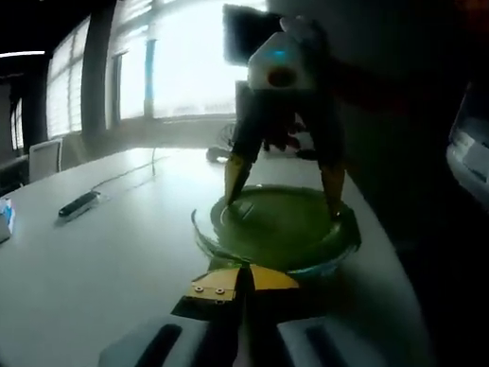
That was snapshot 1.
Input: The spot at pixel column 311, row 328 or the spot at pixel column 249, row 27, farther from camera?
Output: spot at pixel column 249, row 27
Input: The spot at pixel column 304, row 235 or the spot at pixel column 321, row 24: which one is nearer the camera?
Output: spot at pixel column 304, row 235
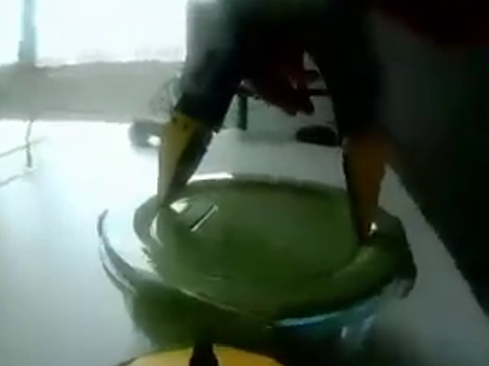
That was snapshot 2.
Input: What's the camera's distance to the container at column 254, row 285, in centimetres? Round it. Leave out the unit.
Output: 15
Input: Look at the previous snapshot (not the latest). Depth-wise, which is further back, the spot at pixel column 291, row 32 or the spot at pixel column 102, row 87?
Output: spot at pixel column 102, row 87
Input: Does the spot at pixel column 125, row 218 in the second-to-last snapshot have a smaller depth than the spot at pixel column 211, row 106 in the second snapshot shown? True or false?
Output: false
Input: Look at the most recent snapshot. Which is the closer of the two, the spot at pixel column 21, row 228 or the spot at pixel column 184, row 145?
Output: spot at pixel column 184, row 145
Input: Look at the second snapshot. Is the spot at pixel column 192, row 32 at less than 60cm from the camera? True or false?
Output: false
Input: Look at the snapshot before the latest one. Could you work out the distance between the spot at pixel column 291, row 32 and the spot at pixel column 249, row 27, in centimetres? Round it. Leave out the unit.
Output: 90
